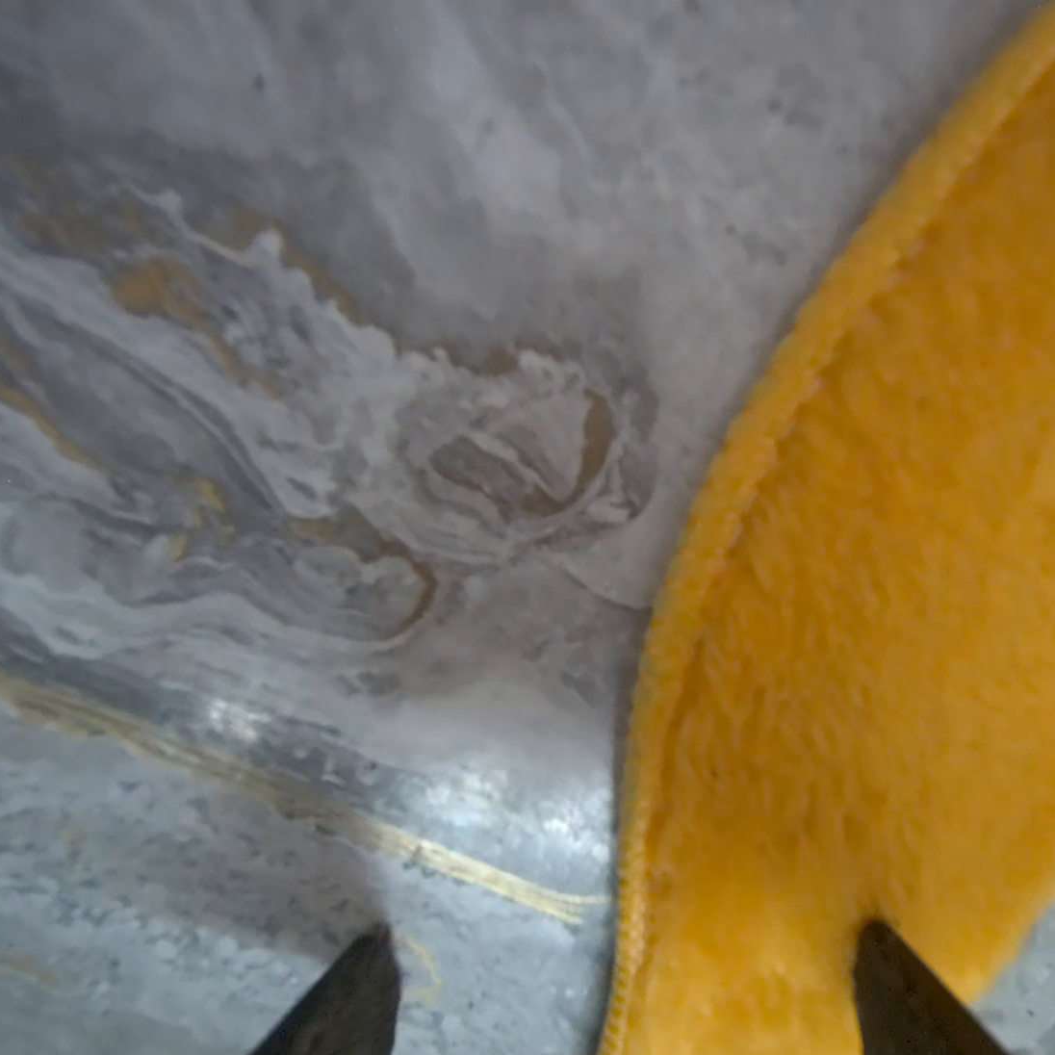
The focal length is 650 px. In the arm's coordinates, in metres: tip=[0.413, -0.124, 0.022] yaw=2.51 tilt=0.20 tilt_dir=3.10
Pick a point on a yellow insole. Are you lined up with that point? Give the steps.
Yellow insole: pixel (1018, 551)
Where the gripper would land: (625, 958)
Gap right in the picture ≈ 0.047 m
Gap up in the picture ≈ 0.057 m
Picture right, in the arm's axes = (cos(yaw), sin(yaw)) = (cos(2.51), sin(2.51)) = (-0.807, 0.590)
Picture up, in the arm's axes = (-sin(yaw), cos(yaw)) = (-0.590, -0.807)
Move = gap right × picture right + gap up × picture up = 0.047 × (-0.807, 0.590) + 0.057 × (-0.590, -0.807) = (-0.072, -0.018) m
Goal = tip + move = (0.413, -0.124) + (-0.072, -0.018) = (0.341, -0.142) m
Length of the move = √((-0.072)² + (-0.018)²) = 0.074 m
Lined up (within 0.02 m)? 0.074 ≥ 0.02, so no
